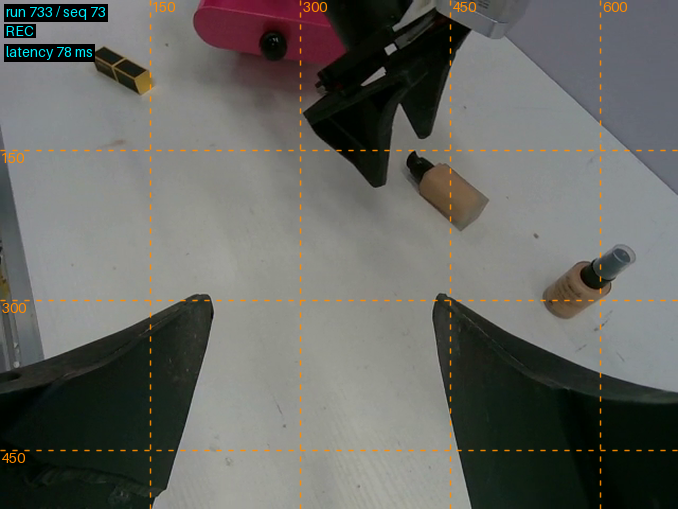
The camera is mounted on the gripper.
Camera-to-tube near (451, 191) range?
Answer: 43.6 cm
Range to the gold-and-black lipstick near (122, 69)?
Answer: 48.9 cm
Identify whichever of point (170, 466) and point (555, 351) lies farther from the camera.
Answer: point (555, 351)
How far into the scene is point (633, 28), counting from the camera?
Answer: 49.0 cm
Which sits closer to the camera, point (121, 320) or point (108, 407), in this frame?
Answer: point (108, 407)
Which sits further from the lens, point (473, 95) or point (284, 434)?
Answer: point (473, 95)
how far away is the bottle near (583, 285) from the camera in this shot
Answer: 36.7 cm
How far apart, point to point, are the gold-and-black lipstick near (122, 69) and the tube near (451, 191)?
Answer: 41.1 cm
